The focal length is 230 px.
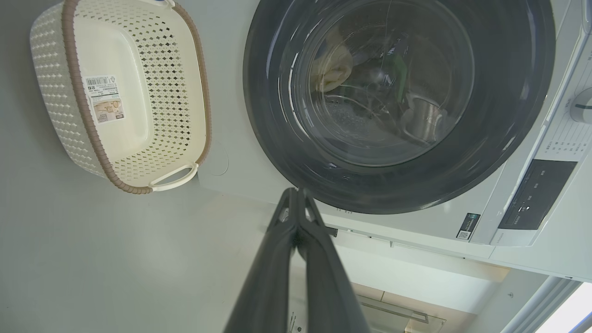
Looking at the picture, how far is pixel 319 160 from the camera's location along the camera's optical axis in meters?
0.49

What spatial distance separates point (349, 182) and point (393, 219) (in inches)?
5.26

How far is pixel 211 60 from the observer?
1.471ft

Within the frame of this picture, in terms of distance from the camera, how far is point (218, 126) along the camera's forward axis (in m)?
0.50

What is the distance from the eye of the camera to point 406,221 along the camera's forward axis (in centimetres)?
48.0

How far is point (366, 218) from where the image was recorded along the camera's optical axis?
0.50 metres

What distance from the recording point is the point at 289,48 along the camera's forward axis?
1.386 ft

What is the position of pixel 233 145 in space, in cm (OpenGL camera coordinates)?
(-14.3, 3.9, -51.6)

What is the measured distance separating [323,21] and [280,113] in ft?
0.61

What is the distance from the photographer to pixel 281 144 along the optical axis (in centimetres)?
46.8

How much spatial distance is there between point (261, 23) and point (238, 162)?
29.3 cm

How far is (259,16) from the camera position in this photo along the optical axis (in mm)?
372

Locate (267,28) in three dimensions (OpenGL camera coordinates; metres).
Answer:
(-0.049, 0.232, -0.384)

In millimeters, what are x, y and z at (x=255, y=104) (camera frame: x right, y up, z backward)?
(-77, 113, -439)

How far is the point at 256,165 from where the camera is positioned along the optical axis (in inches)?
20.54
